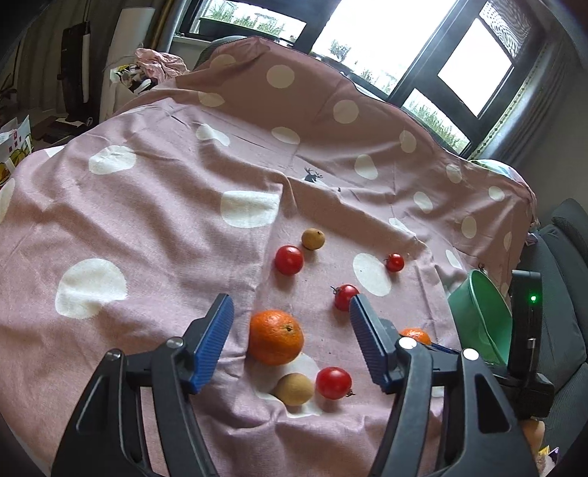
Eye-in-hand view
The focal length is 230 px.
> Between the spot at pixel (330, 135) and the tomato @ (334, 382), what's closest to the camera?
tomato @ (334, 382)
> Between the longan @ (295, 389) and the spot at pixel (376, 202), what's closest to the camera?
longan @ (295, 389)
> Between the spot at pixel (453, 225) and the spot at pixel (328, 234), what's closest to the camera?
spot at pixel (328, 234)
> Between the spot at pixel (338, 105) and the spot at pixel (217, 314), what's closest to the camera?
spot at pixel (217, 314)
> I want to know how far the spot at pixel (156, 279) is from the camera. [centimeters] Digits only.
16.3
